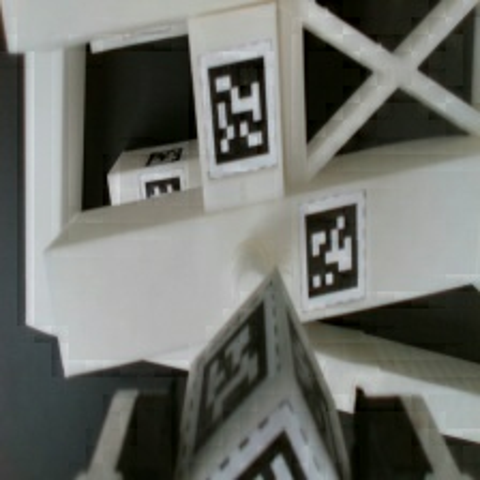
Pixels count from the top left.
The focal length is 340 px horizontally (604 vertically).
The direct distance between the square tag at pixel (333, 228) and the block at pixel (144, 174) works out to 10.6cm.
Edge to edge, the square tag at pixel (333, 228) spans 2.3cm.
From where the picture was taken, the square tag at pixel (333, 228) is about 12.6cm away.
